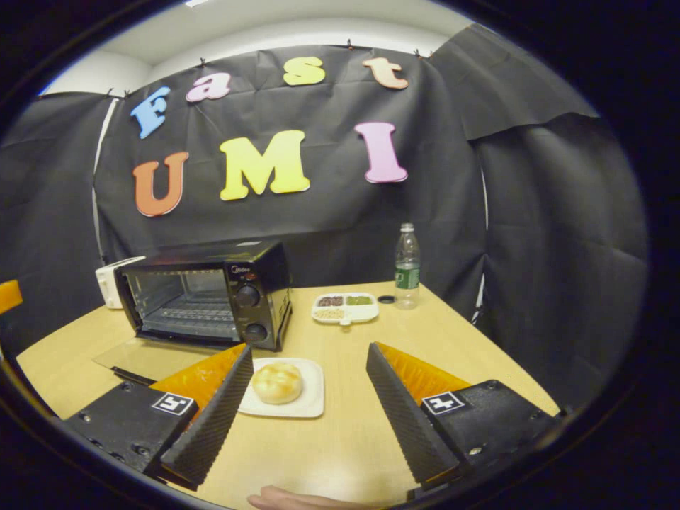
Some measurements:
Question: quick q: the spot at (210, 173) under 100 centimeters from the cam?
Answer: Yes

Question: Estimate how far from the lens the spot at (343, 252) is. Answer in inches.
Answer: 32.9 inches

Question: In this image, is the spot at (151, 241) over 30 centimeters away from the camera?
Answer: Yes

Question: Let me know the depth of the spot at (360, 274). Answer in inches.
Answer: 33.7 inches

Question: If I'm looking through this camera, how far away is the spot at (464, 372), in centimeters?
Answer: 26.9 centimeters

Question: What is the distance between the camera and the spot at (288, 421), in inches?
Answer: 8.0 inches

